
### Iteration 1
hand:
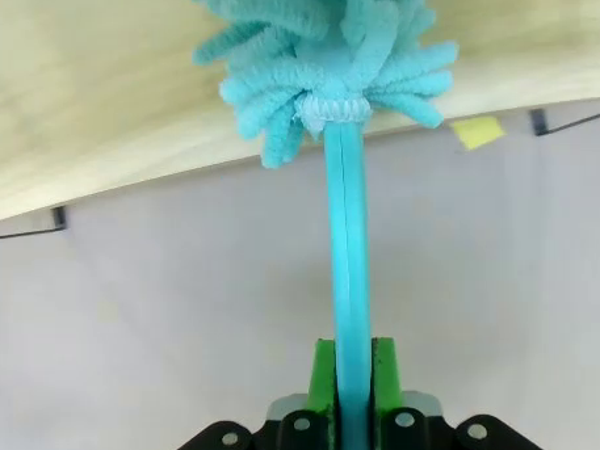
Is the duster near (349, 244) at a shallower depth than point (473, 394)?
Yes

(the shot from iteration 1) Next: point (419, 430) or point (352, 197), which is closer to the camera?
Point (419, 430) is nearer the lens.


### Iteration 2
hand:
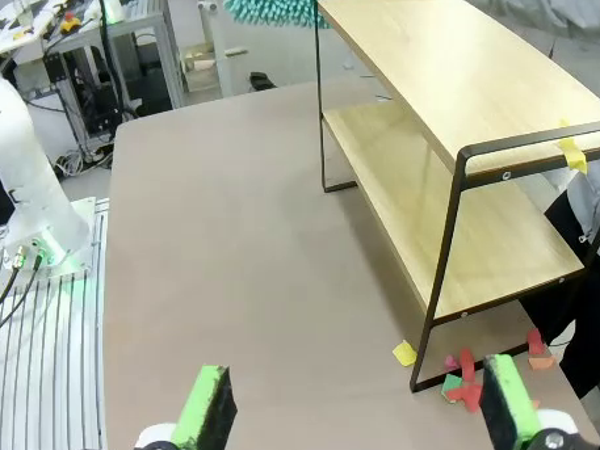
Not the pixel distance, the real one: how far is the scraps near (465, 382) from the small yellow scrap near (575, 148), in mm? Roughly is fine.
roughly 340 mm

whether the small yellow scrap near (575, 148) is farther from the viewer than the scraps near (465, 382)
No

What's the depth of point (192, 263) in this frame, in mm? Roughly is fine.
737 mm from the camera.

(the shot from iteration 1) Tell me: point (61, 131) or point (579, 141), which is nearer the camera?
Point (61, 131) is the nearer one.

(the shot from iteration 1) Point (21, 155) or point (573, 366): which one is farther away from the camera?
It's point (573, 366).

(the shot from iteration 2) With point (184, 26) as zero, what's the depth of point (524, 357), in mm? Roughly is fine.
Approximately -2702 mm.

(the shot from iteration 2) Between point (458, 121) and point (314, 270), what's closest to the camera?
Point (458, 121) is closest.

